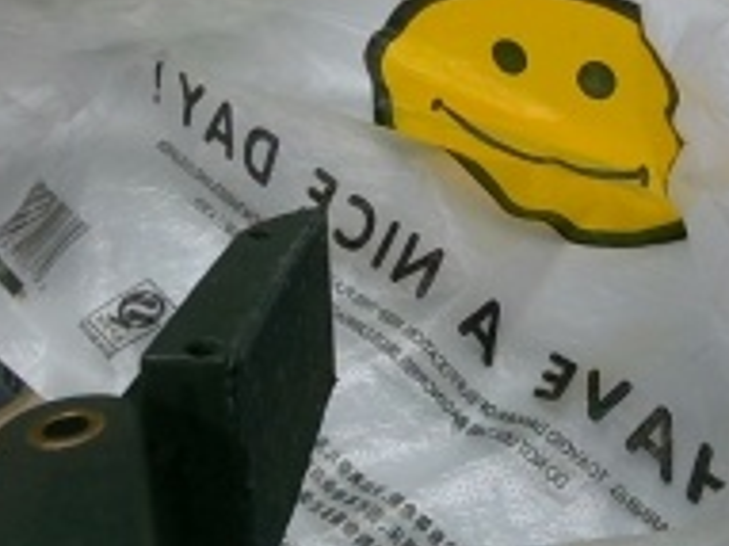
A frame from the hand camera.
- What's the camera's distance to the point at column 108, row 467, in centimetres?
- That's 6.9 centimetres.
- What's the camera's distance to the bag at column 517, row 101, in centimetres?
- That's 23.0 centimetres.
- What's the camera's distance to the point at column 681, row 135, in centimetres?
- That's 21.0 centimetres.
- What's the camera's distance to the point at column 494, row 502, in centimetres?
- That's 18.0 centimetres.
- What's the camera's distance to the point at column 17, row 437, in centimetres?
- That's 7.4 centimetres.
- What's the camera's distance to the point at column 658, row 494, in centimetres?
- That's 17.5 centimetres.
